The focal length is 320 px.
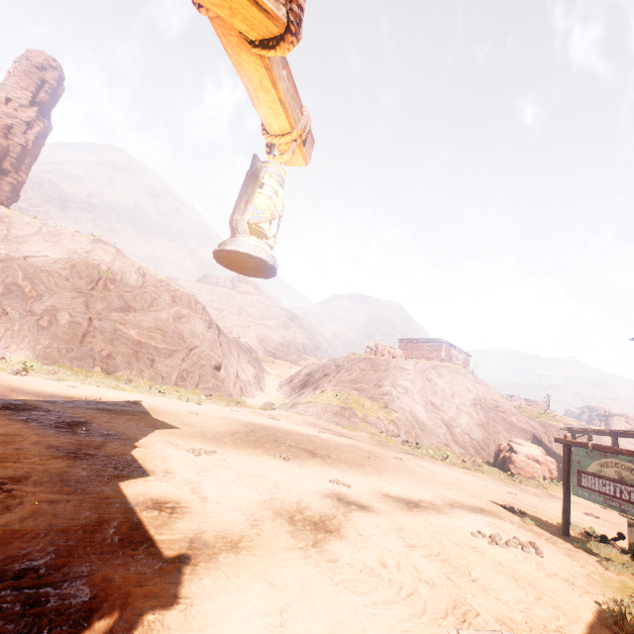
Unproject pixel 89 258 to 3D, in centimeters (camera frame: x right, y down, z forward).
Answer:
(-2203, -571, 3072)

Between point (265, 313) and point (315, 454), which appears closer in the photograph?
point (315, 454)

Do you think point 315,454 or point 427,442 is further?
point 427,442

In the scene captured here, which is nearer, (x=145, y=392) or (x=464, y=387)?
(x=145, y=392)

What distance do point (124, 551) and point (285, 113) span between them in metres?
4.32

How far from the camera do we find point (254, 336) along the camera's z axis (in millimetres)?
60562

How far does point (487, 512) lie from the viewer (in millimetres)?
8383

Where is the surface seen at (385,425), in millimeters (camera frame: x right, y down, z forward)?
(4989, 7860, 22969)

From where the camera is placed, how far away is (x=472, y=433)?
26.3 m

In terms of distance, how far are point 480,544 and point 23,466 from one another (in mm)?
7617

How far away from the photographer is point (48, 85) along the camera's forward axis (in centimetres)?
4819

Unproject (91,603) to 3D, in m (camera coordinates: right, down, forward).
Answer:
(-1.82, 2.31, 2.56)

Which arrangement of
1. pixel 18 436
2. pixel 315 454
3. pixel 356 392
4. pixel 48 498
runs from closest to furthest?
pixel 48 498, pixel 18 436, pixel 315 454, pixel 356 392

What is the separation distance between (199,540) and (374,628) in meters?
2.20

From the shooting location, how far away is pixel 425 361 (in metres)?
35.4

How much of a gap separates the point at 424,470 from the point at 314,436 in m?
5.58

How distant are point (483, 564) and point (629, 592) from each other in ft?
9.05

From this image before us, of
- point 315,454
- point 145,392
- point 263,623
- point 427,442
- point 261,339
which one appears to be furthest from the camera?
point 261,339

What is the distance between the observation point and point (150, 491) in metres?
5.02

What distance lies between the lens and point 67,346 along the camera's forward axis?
21.5 m

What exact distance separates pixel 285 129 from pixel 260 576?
4.18 meters

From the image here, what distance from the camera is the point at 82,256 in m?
30.6

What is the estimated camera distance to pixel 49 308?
22.7 m
